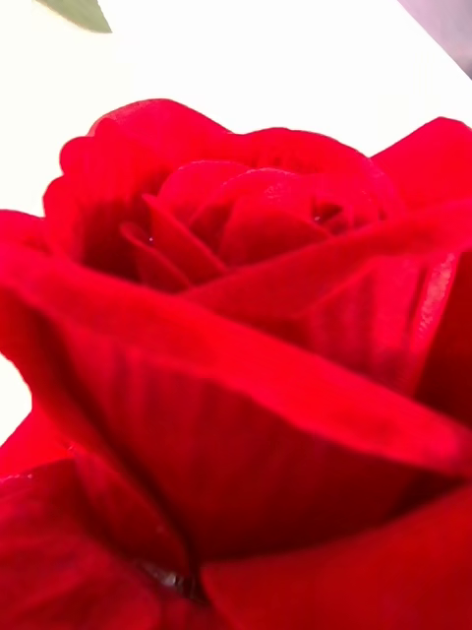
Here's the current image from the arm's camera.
1. Which one is farther, camera-wise: the surface at [344, 128] or the surface at [41, 178]? Reply in plain English.
The surface at [344, 128], it's more distant.
2. please estimate depth for the surface at [313, 61]
In cm, please. Reply in plain English.
Depth: 24.1 cm.
3. Does the surface at [79, 134] lie farther from the camera than the surface at [349, 52]? Answer yes or no.
No.
4. For this image, determine the depth of the surface at [399, 74]. In cm, please. Reply in plain English.
Around 27.8 cm.
5. how far away is the surface at [402, 23] from the camera in this shot
In cm, please. Reply in plain English.
It's 27.1 cm away.
6. How far is the surface at [313, 61] located from the surface at [79, 134], in cm? Reply in plain English.
Roughly 15.5 cm.
